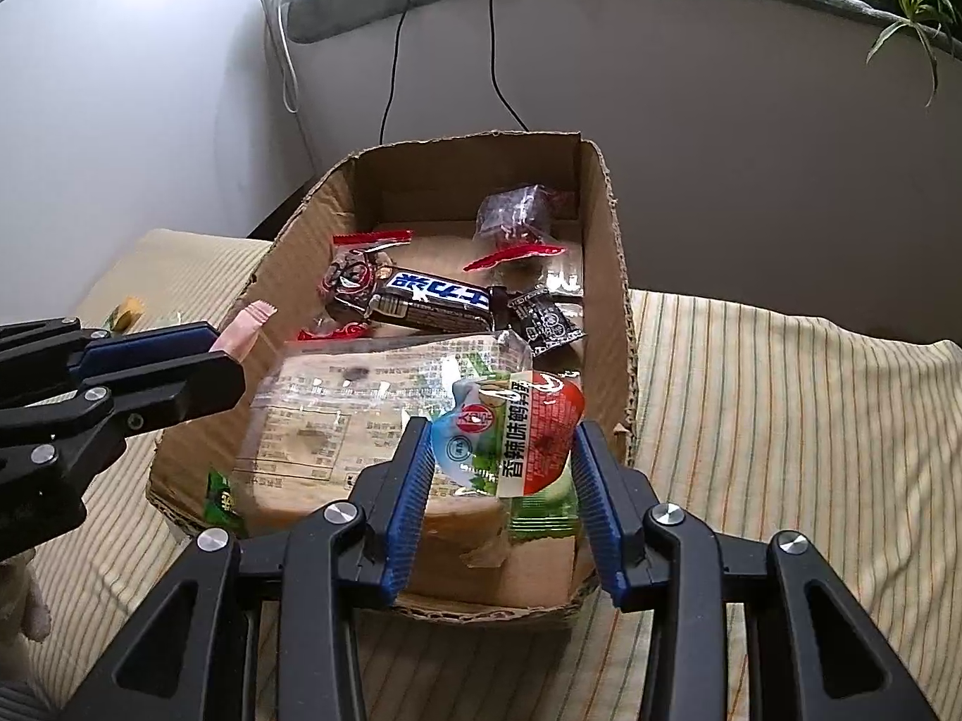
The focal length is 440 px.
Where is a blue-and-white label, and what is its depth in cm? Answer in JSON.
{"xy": [451, 291], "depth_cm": 22.4}
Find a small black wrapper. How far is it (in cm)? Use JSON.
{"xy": [536, 317], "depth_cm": 22.3}
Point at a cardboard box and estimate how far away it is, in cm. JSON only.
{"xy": [423, 183], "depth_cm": 29.5}
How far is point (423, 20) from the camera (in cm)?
43.4
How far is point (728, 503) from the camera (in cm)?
15.6
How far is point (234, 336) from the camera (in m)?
0.120
